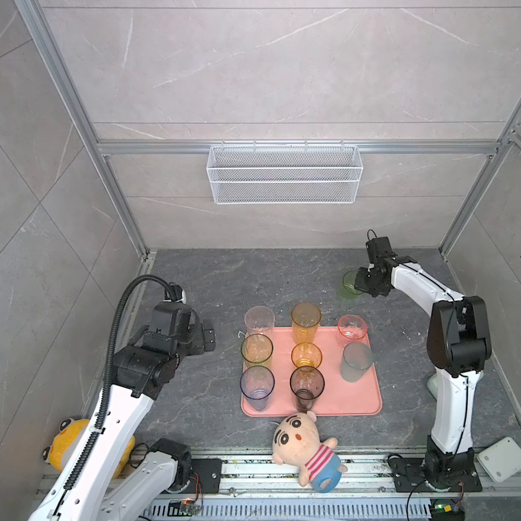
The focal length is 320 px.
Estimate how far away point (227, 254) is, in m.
1.229
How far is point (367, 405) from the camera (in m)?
0.853
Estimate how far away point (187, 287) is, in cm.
112.3
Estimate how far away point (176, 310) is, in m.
0.535
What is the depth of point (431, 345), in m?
0.610
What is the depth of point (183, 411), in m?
0.850
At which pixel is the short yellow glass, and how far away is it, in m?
(304, 353), 0.910 m
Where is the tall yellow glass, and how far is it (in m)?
(308, 316), 0.874 m
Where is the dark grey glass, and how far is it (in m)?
(306, 390), 0.868 m
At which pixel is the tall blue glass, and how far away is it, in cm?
(258, 384), 85.3 cm
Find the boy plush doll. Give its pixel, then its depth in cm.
(297, 434), 72.7 cm
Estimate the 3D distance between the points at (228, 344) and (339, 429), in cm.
39.7
